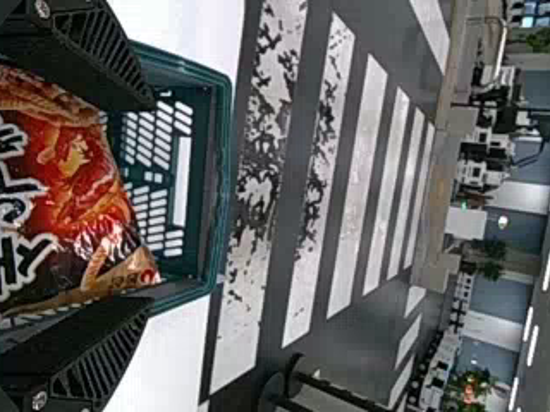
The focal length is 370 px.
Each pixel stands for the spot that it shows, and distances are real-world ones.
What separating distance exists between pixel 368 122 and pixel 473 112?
3.551 meters

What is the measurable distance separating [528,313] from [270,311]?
13.527 metres

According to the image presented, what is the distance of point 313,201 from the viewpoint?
101.89 inches

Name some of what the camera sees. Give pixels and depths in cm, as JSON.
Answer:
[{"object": "snack bag", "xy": [67, 181], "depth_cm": 27.9}]

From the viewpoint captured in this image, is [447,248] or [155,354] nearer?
[155,354]

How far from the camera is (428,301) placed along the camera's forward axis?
8.654 meters

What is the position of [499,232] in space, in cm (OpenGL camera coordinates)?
(801.3, -95.1, -1300.8)

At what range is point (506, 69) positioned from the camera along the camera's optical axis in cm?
759.7

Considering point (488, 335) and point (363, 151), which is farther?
point (488, 335)

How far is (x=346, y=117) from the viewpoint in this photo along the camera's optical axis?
281.4 centimetres

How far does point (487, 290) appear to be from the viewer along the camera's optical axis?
13.022 metres

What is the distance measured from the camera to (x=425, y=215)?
618.6cm

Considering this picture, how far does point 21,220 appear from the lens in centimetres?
25.0

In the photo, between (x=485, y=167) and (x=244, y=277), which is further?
(x=485, y=167)

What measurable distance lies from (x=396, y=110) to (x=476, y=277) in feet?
38.513

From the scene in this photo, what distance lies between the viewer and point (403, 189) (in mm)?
4662

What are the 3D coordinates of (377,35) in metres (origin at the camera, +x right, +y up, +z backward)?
(0.856, 1.430, -3.067)

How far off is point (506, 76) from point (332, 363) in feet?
23.913
